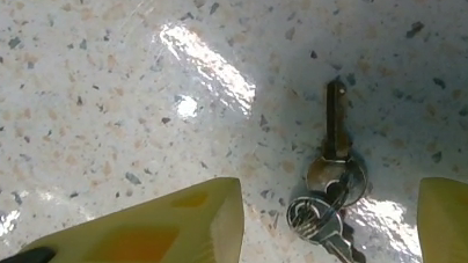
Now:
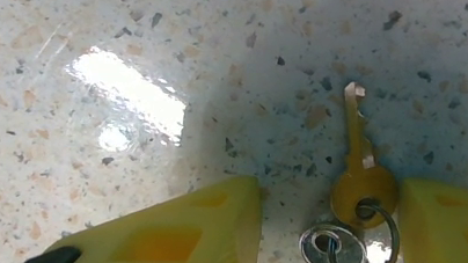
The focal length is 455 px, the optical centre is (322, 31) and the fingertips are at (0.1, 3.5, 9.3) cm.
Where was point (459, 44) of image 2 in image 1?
out of view
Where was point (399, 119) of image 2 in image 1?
[412, 119]
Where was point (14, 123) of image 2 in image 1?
[98, 80]
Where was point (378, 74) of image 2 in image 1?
[397, 76]
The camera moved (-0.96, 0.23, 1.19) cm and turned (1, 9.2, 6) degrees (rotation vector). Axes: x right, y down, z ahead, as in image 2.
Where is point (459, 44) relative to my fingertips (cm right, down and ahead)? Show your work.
In image 1: out of view, so can't triangulate
Depth by eye ≈ 8.8 cm
Right of the camera = (x − centre x) × depth ÷ focal length = (459 − 322) × 8.8 ÷ 455 = 2.6 cm
Down from the camera = (y − centre y) × depth ÷ focal length = (44 − 31) × 8.8 ÷ 455 = 0.3 cm
From the fingertips = (right, down, depth) − fingertips = (2.6, 0.3, 8.8) − (0.1, 3.5, 9.3) = (2.5, -3.2, -0.5) cm
Between the fingers? no
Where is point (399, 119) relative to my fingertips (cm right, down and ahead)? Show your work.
In image 1: (412, 119)
Lens distortion: small
With the camera's turn undone = (412, 119) rotated by (-1, -9.2, -6) degrees = (347, 119)
Disparity in x = 347 − 399 = -52 px
Pixels from centre = 347 − 322 = 25 px
Depth = (focal length × move right − pixels from centre × move ahead) ÷ disparity = (455 × (-0.96) − 25 × 1.19) ÷ (-52) = (-436.8 − 29.75) ÷ (-52) = -466.55 ÷ (-52) = 9.0 cm
Right of the camera = (x − centre x) × depth ÷ focal length = (399 − 322) × 9.0 ÷ 455 = 1.5 cm
Down from the camera = (y − centre y) × depth ÷ focal length = (119 − 31) × 9.0 ÷ 455 = 1.7 cm
From the fingertips = (right, down, depth) − fingertips = (1.5, 1.7, 9.0) − (0.1, 3.5, 9.3) = (1.4, -1.8, -0.3) cm
Between the fingers? maybe
